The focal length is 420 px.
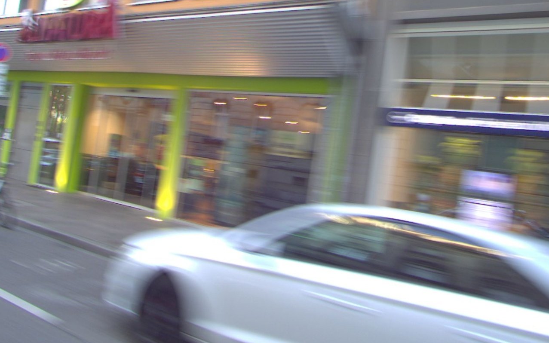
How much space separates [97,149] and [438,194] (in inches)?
424

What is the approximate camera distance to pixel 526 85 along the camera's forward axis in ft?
23.5

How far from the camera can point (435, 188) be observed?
24.6ft

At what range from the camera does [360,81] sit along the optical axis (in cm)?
758

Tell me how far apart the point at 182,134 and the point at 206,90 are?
44.1 inches

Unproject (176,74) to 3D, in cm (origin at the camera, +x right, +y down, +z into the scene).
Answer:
(-222, -211, 941)

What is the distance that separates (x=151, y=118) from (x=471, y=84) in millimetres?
11471

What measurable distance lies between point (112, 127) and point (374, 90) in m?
9.89

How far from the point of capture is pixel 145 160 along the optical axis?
15.7 meters

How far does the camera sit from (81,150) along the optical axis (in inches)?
456

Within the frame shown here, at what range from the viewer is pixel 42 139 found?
12.0 m

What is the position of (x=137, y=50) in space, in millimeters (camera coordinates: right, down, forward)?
(-2972, -2524, 8962)

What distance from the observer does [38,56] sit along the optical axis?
9518 millimetres

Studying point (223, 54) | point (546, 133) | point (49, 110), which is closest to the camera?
point (546, 133)

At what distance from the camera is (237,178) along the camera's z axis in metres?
8.82

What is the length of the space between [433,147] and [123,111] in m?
10.1

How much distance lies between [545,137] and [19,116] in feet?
44.2

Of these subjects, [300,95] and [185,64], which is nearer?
[300,95]

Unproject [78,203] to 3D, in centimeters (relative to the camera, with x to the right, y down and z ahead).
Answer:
(-478, 74, 1009)

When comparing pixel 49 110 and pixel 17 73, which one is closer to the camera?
pixel 49 110

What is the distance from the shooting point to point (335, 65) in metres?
7.36

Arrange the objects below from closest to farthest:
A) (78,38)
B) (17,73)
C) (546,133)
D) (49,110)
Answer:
(546,133) < (78,38) < (49,110) < (17,73)

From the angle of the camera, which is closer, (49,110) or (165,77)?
(165,77)
